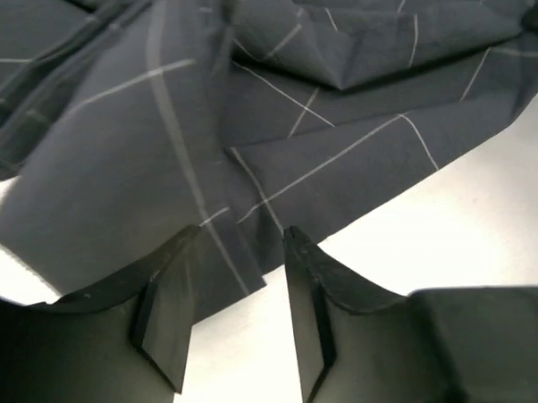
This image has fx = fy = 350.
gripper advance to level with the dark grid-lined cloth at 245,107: 3.8 in.
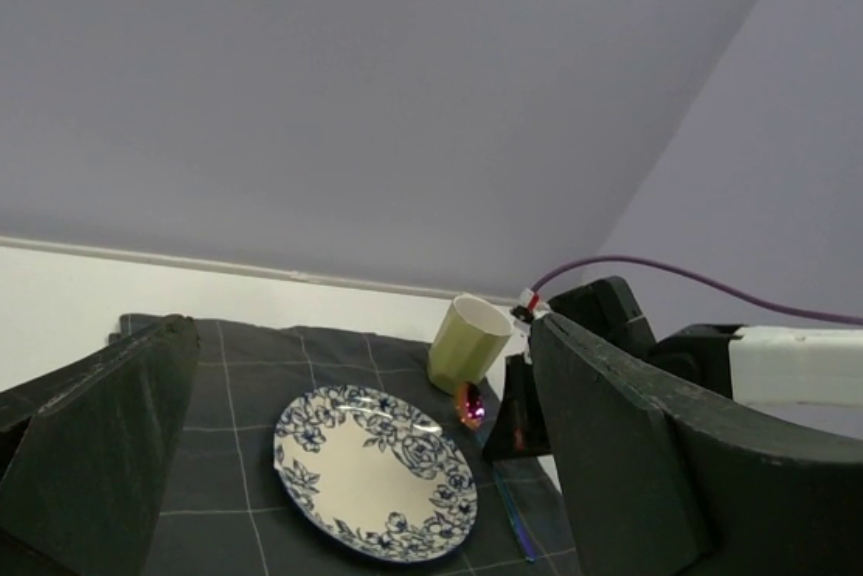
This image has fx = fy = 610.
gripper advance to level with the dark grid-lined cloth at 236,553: 1.4 in.
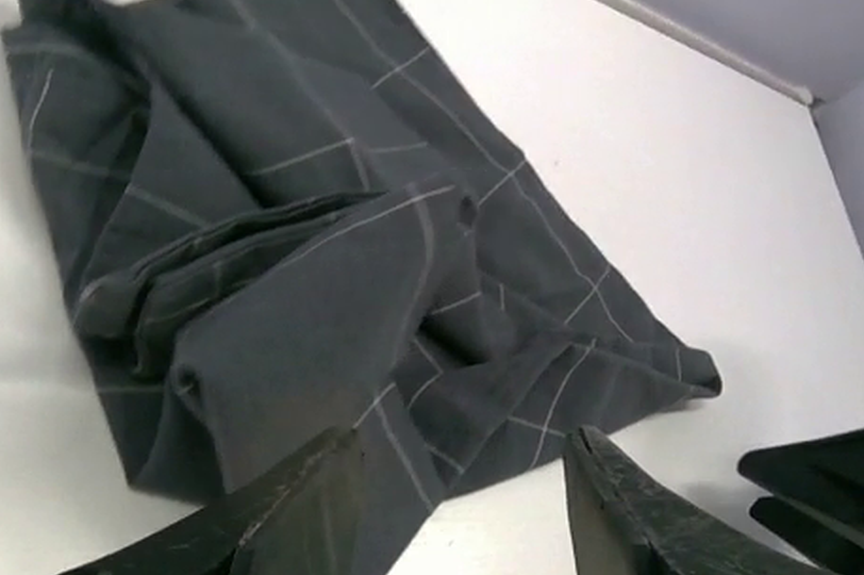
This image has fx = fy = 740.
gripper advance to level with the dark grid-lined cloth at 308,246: 4.4 in.
